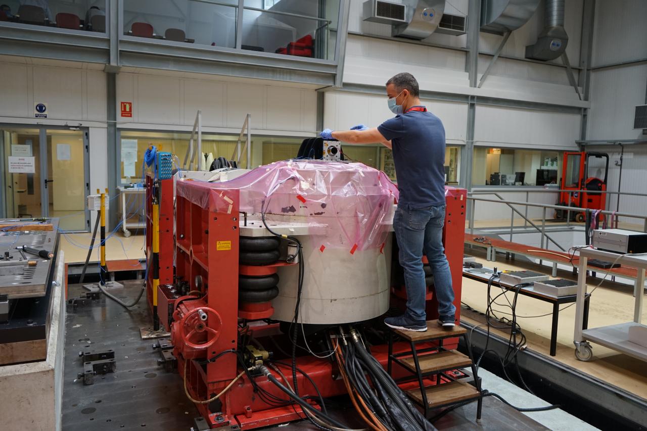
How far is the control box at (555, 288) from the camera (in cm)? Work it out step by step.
Opposite edges: (533, 289), (577, 286)
Physical size ≈ 35.8 cm
Size in pixels = √((577 - 533)² + (289 - 286)²) = 44 px
Focal length ≈ 480 px
Distance from the camera = focal length × physical size / size in pixels = 480 × 35.8 / 44 = 390.5 cm
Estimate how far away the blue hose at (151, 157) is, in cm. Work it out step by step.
Opposite edges: (151, 145), (149, 166)
Physical size ≈ 19.8 cm
Size in pixels = √((151 - 149)² + (166 - 145)²) = 21 px
Distance from the camera = focal length × physical size / size in pixels = 480 × 19.8 / 21 = 452.6 cm
